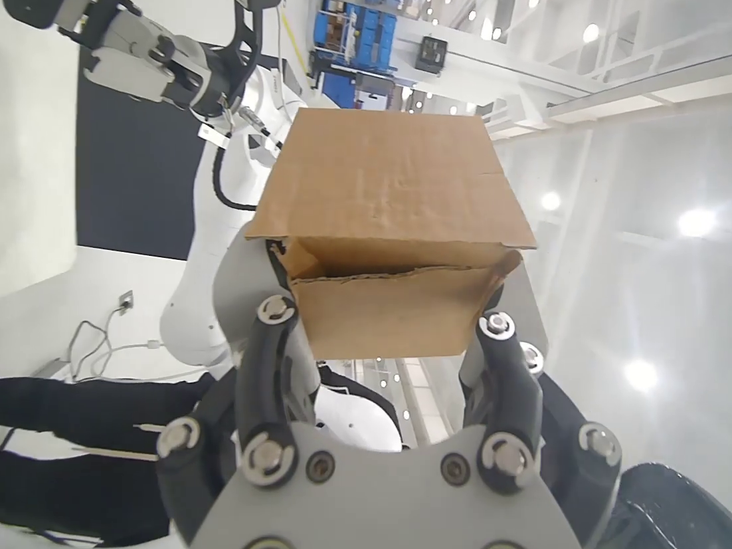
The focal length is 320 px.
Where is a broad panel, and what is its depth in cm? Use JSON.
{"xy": [385, 183], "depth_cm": 10.8}
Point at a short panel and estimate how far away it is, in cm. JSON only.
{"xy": [388, 316], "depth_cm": 11.6}
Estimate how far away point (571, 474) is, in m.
0.066
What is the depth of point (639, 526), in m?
0.245
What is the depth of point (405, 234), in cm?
9.3
